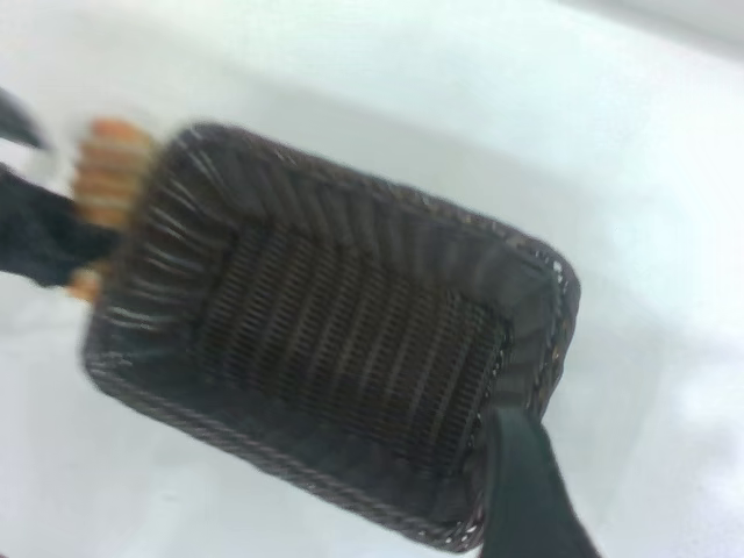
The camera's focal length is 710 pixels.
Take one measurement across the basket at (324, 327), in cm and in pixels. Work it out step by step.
Real size ~ 19.0 cm
Edges: (265, 471), (396, 184)
Size in the image = sqrt((396 - 265)**2 + (471 - 184)**2) = 315 px
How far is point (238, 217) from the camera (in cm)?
54.5
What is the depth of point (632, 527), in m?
0.485
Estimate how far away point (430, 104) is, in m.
0.549
